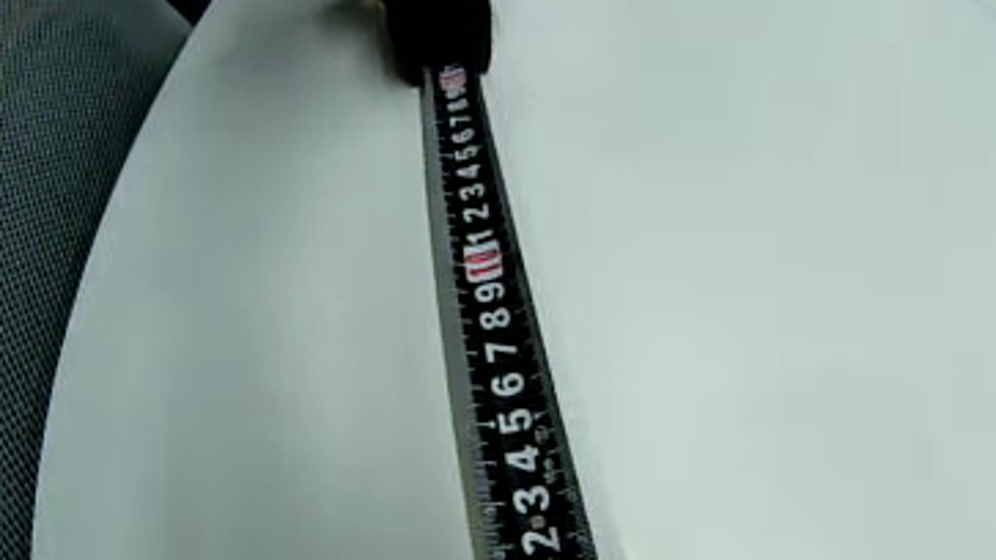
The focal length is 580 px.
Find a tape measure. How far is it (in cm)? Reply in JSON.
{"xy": [539, 547], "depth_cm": 11.9}
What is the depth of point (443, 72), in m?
0.225
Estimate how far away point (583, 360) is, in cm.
15.9
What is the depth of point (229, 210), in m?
0.197
